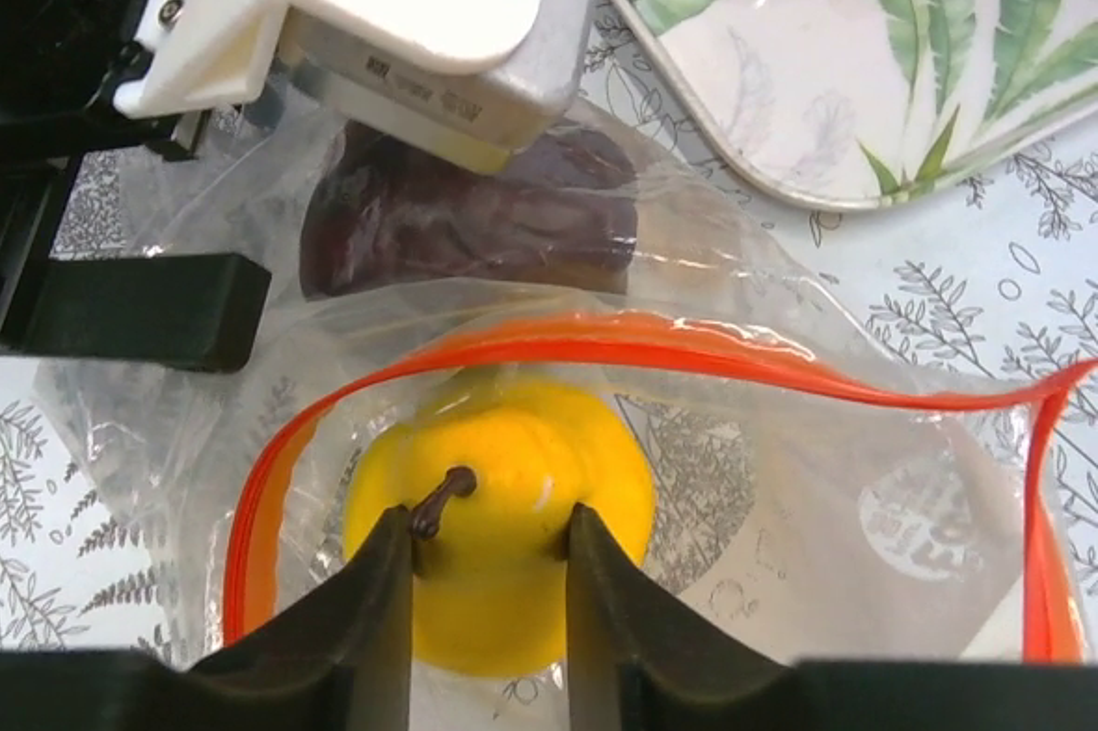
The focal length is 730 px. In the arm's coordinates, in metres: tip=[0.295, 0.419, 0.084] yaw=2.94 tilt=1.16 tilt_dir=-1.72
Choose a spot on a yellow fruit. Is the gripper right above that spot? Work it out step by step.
Yellow fruit: at (522, 447)
Going straight down, the gripper lands at: (496, 526)
Error right in the picture ~ 0.006 m
Error up in the picture ~ 0.015 m
Picture right, in the arm's axes = (cos(yaw), sin(yaw)) = (cos(2.94), sin(2.94)) = (-0.980, 0.200)
Picture up, in the arm's axes = (-sin(yaw), cos(yaw)) = (-0.200, -0.980)
Move = error right * picture right + error up * picture up = 0.006 * (-0.980, 0.200) + 0.015 * (-0.200, -0.980) = (-0.009, -0.013) m
Goal = tip + move = (0.295, 0.419) + (-0.009, -0.013) = (0.286, 0.406) m
Distance to move = sqrt((-0.009)**2 + (-0.013)**2) = 0.016 m
Lined up (within 0.02 m)? 0.016 < 0.02, so yes
